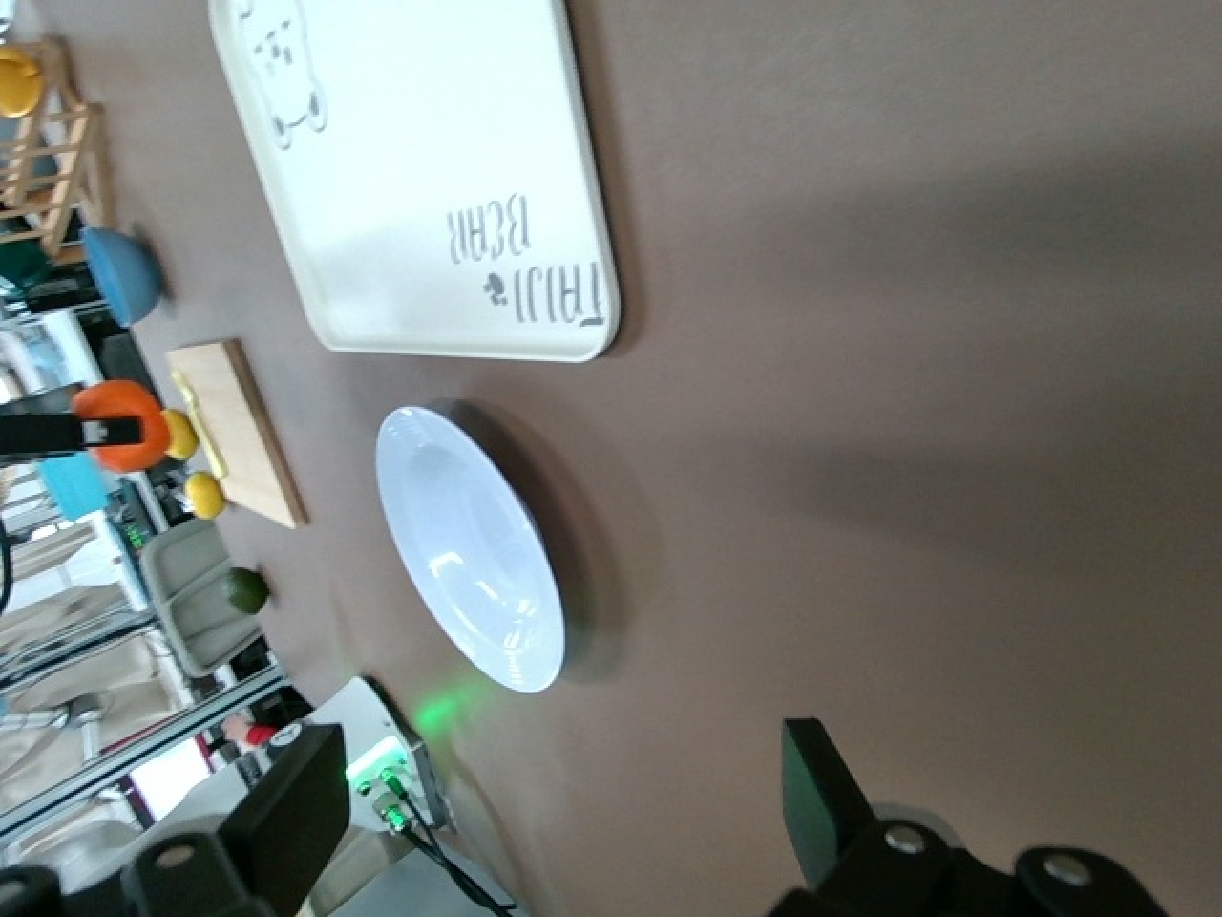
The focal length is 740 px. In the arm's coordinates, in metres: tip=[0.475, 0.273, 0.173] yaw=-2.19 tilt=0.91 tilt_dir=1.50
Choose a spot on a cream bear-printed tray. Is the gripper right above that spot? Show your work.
Cream bear-printed tray: at (417, 134)
Going straight down, the gripper lands at: (937, 455)
Gap right in the image ~ -0.324 m
Gap up in the image ~ 0.080 m
Image right, in the arm's axes = (cos(yaw), sin(yaw)) = (cos(-2.19), sin(-2.19)) = (-0.580, -0.814)
Image up, in the arm's axes = (-sin(yaw), cos(yaw)) = (0.814, -0.580)
Move = gap right * image right + gap up * image up = -0.324 * (-0.580, -0.814) + 0.080 * (0.814, -0.580) = (0.253, 0.217) m
New position = tip + move = (0.475, 0.273) + (0.253, 0.217) = (0.728, 0.490) m
Length of the move = sqrt(0.253**2 + 0.217**2) = 0.333 m
Lined up (within 0.02 m)? 0.333 >= 0.02, so no
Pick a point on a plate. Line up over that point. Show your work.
Plate: at (468, 543)
Going straight down, the gripper lands at: (937, 455)
Gap right in the image ~ -0.324 m
Gap up in the image ~ -0.212 m
Image right, in the arm's axes = (cos(yaw), sin(yaw)) = (cos(-2.19), sin(-2.19)) = (-0.580, -0.814)
Image up, in the arm's axes = (-sin(yaw), cos(yaw)) = (0.814, -0.580)
Move = gap right * image right + gap up * image up = -0.324 * (-0.580, -0.814) + (-0.212) * (0.814, -0.580) = (0.015, 0.387) m
New position = tip + move = (0.475, 0.273) + (0.015, 0.387) = (0.490, 0.660) m
Length of the move = sqrt(0.015**2 + 0.387**2) = 0.387 m
Lined up to begin with (within 0.02 m)? 0.387 >= 0.02, so no
